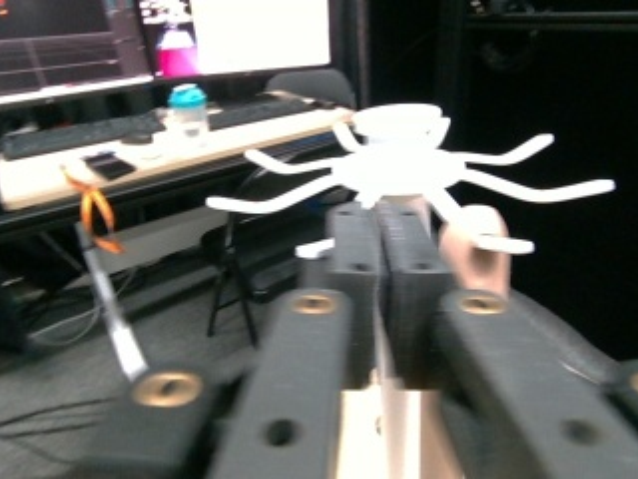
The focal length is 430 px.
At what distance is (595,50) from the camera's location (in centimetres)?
104.7

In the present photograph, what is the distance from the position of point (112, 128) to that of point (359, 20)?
0.81 metres

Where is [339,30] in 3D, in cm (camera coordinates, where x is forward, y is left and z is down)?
(171.5, -8.5, -82.9)

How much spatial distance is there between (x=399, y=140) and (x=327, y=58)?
1715 mm

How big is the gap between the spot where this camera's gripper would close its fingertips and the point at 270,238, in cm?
127.7

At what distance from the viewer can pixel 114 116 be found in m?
1.55

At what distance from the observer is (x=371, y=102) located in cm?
135.7

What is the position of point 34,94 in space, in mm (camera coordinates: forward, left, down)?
(1273, 809, -413)

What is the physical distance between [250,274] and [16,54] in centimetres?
87.4

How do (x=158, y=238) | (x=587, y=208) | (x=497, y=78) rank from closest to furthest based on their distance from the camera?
(x=587, y=208) → (x=497, y=78) → (x=158, y=238)

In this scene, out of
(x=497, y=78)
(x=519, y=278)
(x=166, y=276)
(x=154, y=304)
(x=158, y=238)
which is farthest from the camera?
(x=166, y=276)

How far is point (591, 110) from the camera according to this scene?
1.10m

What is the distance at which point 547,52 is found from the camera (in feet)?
3.77

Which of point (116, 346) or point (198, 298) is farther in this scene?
point (198, 298)

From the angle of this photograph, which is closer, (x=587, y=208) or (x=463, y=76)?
(x=587, y=208)

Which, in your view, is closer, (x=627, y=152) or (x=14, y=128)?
(x=627, y=152)

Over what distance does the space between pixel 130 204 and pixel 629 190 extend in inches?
48.07

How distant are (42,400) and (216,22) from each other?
135.3 centimetres

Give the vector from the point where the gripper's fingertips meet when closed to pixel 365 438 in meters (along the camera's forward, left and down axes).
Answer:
(0.405, -0.041, 0.236)

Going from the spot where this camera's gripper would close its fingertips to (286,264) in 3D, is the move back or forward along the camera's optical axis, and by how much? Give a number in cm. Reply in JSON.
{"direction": "forward", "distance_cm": 114.4}

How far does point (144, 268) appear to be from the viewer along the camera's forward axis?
2108 mm

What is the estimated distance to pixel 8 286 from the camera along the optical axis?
191.1 centimetres

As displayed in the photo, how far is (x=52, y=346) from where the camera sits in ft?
5.45

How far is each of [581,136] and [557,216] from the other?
25.3 cm

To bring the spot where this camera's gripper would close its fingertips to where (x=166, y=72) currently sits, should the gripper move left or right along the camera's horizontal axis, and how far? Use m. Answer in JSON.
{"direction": "left", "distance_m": 0.513}

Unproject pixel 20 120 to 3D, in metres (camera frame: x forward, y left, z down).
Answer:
(1.362, 0.907, -0.362)

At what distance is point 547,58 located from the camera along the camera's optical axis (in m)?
1.16
